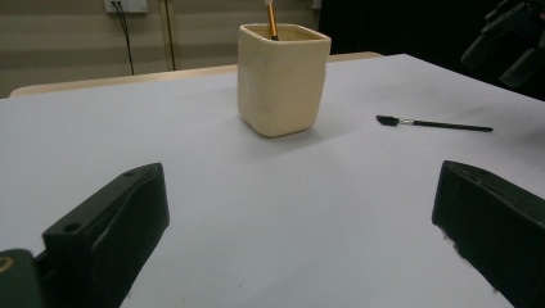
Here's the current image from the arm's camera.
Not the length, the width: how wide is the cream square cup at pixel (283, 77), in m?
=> approx. 0.10 meters
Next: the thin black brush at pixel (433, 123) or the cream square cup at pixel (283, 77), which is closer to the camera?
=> the cream square cup
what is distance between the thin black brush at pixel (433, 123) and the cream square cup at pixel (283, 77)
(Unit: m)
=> approx. 0.24 meters
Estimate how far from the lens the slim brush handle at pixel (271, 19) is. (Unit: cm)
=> approx. 32 centimeters
